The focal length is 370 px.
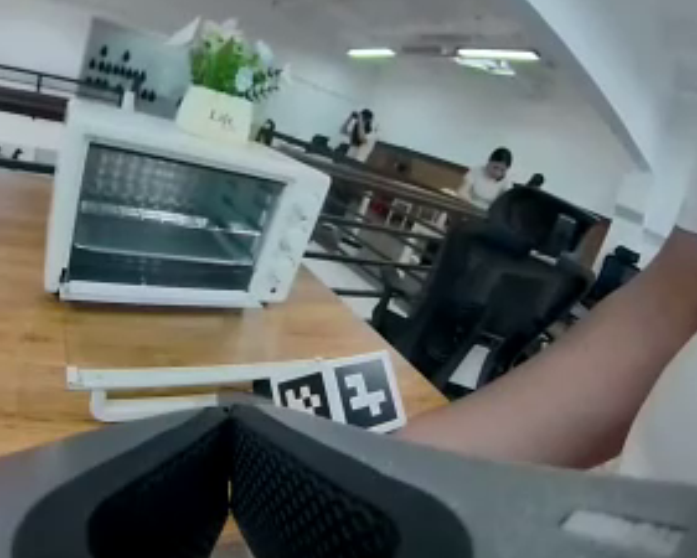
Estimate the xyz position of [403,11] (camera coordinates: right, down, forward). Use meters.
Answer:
(1.029, -3.842, 4.795)

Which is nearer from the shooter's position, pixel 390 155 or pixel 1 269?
pixel 1 269

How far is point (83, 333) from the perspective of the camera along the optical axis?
0.41m

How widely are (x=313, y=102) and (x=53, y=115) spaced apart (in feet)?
19.34

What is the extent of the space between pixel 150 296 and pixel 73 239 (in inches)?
5.93

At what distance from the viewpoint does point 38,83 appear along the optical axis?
147.20 inches

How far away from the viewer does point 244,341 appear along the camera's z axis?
1.928 ft

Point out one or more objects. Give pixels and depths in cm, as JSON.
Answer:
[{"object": "oven", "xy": [177, 217], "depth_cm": 68.8}]

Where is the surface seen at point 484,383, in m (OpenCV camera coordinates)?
(0.495, 0.376, 1.394)

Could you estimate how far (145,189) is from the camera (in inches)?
24.87

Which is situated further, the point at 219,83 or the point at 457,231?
the point at 457,231

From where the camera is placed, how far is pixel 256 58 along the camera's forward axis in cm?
49.0

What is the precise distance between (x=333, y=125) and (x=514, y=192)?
5791 mm

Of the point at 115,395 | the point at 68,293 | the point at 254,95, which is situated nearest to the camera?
the point at 115,395

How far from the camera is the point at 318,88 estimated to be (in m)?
6.01

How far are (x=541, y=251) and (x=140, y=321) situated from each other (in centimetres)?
110.3

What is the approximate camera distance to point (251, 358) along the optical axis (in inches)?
21.98

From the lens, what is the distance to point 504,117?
5466 millimetres
